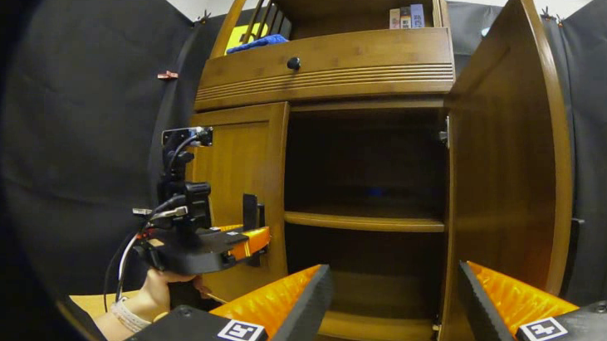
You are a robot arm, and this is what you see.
the spot at pixel <545, 218> camera depth (centimeters) ... 9.1
the spot at pixel <301, 65> camera range (centimeters) ... 47.2
distance camera to the spot at pixel <392, 81> (centimeters) ... 39.0
depth to the spot at pixel <314, 179> (centimeters) ... 83.2
real distance the spot at pixel <472, 80> to the spot at pixel <314, 179> (centimeters) ... 64.9
